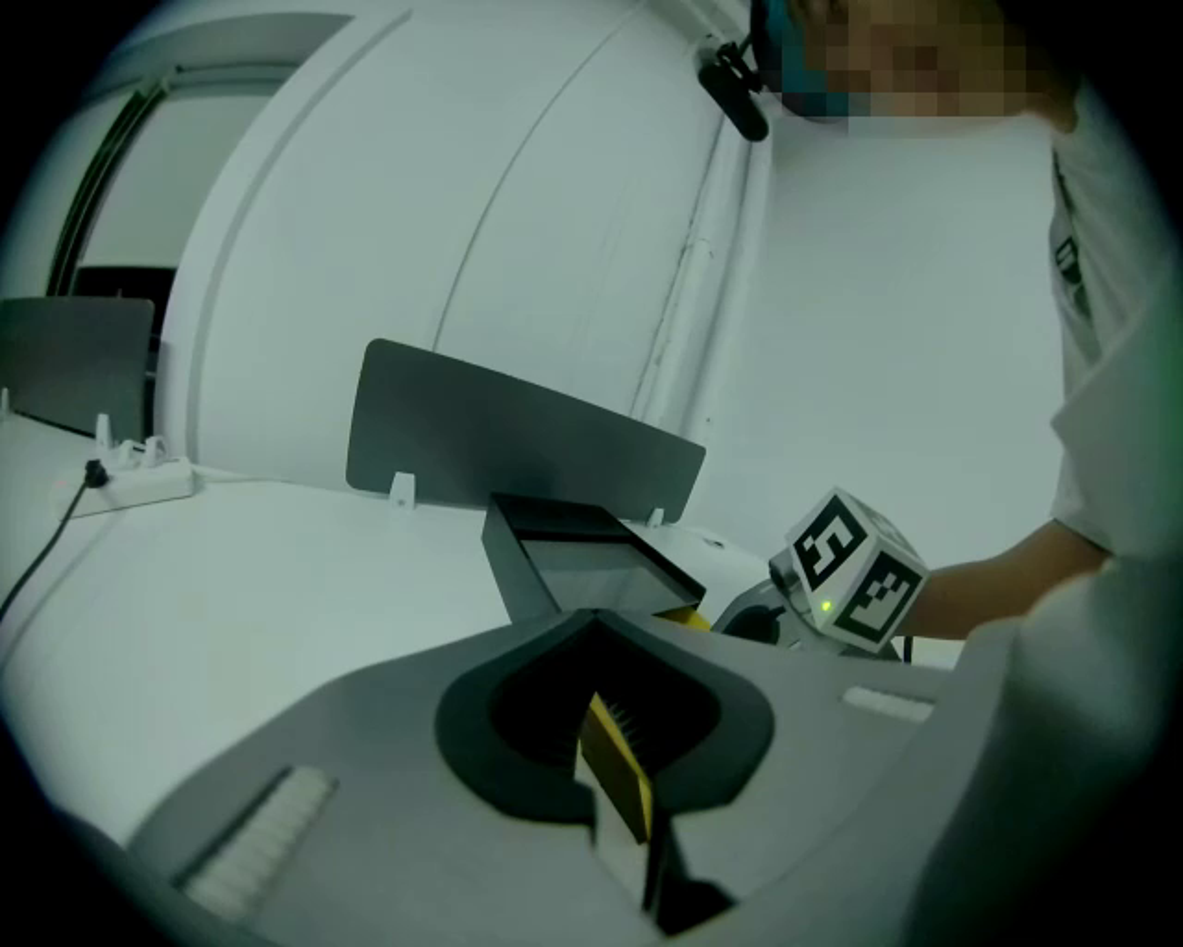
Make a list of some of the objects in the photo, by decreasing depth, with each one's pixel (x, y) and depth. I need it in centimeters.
gray desk divider panel: [468, 433]; 44.2 cm
black open box: [546, 557]; 30.8 cm

